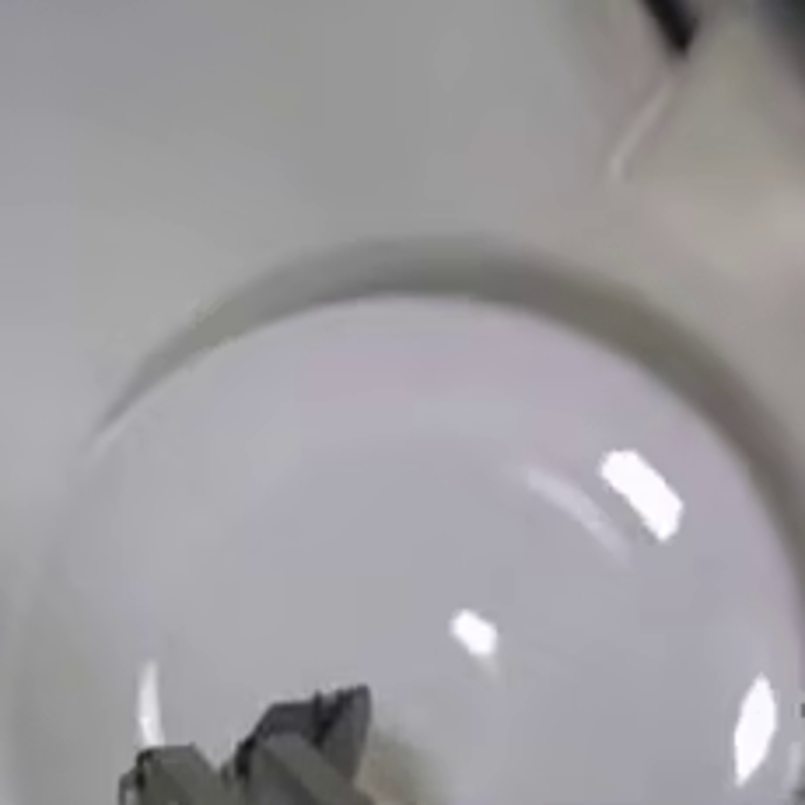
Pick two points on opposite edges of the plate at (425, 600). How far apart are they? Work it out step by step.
Physical size: about 30.0 cm
Edge pixels: (32, 637), (774, 533)
Size in the image = sqrt((774 - 32)^2 + (637 - 533)^2) = 749 px
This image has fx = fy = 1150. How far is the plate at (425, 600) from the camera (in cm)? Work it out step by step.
Depth = focal length * physical size / size in the image = 1150 * 30.0 / 749 = 46.1 cm
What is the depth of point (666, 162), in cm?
45.1
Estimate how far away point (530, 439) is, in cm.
45.5
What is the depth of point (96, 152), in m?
0.436
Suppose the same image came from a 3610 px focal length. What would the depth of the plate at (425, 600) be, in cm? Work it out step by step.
Depth = focal length * physical size / size in the image = 3610 * 30.0 / 749 = 144.6 cm
